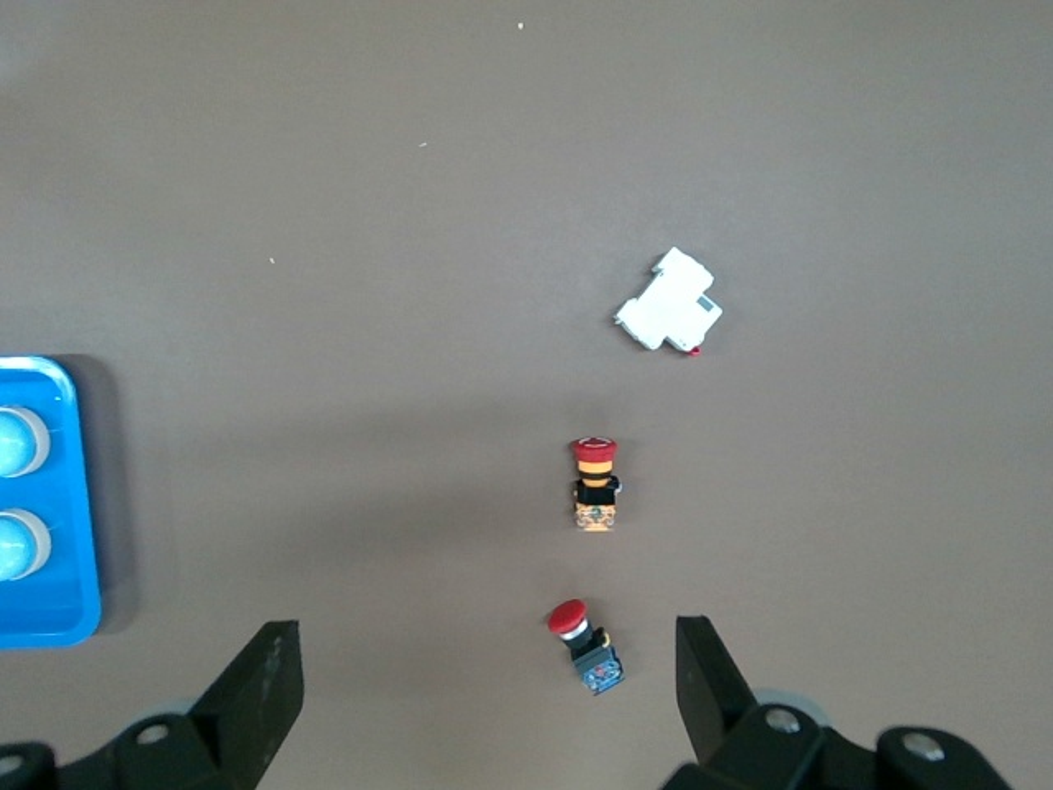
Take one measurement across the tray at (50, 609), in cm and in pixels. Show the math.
True span: about 25.9 cm
Opposite edges: (51, 361), (51, 645)
Span in pixels = 645 - 361 = 284 px
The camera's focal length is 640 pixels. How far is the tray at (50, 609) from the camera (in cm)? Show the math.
Depth = focal length * true span / span in pixels = 640 * 25.9 / 284 = 58.4 cm
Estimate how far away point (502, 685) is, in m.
0.599
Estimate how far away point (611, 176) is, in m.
0.546
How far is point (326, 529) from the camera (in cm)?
58.5
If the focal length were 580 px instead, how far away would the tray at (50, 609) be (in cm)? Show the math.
Depth = focal length * true span / span in pixels = 580 * 25.9 / 284 = 52.9 cm
